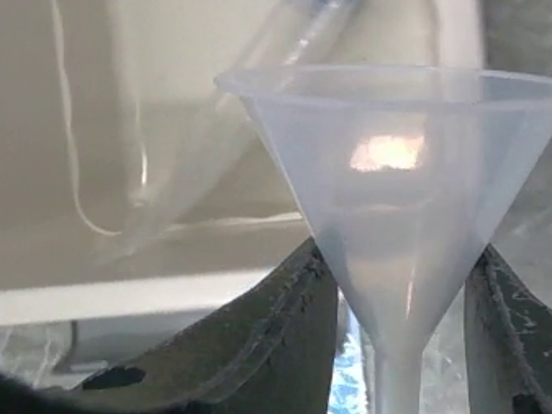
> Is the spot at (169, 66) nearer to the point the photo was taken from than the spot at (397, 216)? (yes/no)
no
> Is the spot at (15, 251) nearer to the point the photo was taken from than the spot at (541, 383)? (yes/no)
no
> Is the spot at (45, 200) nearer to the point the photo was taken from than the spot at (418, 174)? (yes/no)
no
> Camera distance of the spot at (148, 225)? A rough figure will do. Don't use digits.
sixteen inches
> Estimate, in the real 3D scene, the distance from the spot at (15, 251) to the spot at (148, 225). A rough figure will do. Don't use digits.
four inches
